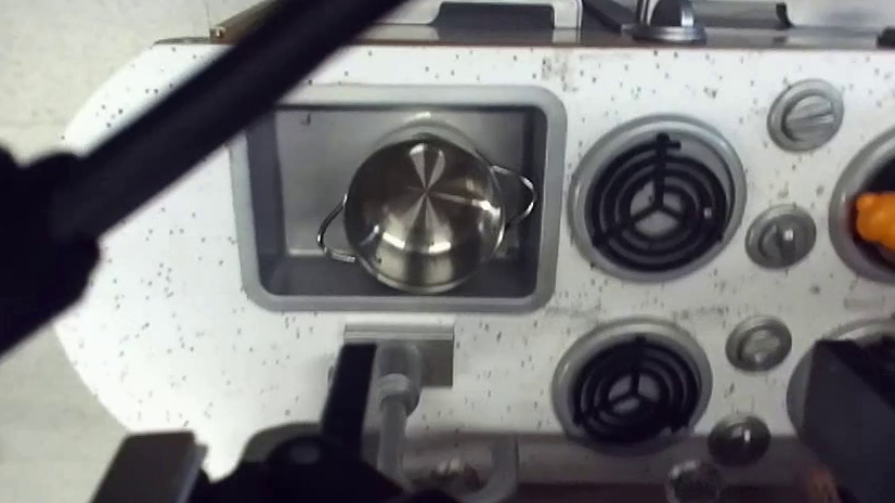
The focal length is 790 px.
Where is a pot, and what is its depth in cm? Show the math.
Pixel: (423, 207)
Edge pixels: (355, 172), (493, 257)
Apparent span = sqrt((493 - 355)**2 + (257 - 172)**2) = 162 px
Actual span ~ 13.0 cm
Distance from the camera = focal length * actual span / apparent span = 790 * 13.0 / 162 = 63.4 cm
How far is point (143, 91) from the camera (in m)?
0.598
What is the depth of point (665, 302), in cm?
65.1
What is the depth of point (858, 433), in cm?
14.2
